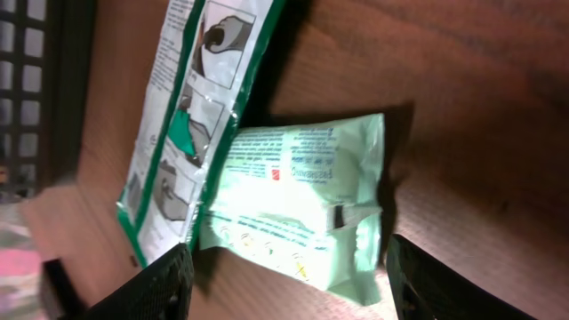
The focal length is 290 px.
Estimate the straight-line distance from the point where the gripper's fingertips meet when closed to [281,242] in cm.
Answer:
4.5

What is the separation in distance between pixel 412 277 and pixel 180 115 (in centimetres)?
15.0

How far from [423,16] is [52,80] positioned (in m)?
0.364

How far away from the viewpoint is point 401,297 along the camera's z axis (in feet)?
0.275

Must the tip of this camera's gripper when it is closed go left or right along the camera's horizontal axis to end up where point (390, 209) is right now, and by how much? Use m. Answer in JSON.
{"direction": "right", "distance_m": 0.050}

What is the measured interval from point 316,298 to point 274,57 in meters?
0.139

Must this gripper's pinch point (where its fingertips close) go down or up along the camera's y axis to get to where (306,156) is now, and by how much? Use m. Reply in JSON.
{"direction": "up", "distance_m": 0.036}

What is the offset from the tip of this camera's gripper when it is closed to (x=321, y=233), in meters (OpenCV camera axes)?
(0.017, -0.003, 0.029)

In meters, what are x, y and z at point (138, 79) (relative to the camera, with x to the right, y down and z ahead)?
(-0.134, -0.074, 0.269)

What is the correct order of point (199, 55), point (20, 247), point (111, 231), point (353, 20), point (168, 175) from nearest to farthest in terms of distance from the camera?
point (353, 20)
point (199, 55)
point (168, 175)
point (111, 231)
point (20, 247)

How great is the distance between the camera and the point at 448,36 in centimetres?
11.6

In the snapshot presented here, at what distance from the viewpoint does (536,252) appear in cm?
10.2

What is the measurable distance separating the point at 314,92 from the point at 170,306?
0.117 m

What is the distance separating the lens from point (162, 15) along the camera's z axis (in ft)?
0.792

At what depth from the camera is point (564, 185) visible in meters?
0.097

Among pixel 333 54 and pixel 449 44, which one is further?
pixel 333 54

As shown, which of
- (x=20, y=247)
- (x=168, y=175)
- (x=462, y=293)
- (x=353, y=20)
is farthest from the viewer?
(x=20, y=247)

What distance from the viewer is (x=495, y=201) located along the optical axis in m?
0.108

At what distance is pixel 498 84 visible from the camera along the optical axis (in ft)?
0.351

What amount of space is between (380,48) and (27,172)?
15.31 inches

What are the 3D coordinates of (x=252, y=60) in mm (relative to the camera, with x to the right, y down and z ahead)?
(-14, -47, 138)

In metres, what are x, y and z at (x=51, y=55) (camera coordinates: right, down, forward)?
(-0.244, -0.109, 0.302)

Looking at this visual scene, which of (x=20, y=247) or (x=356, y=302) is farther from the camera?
(x=20, y=247)

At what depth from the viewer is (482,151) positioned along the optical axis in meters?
0.111

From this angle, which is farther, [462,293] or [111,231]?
[111,231]

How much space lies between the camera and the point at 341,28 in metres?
0.144

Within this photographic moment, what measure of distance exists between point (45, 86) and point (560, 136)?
1.357ft
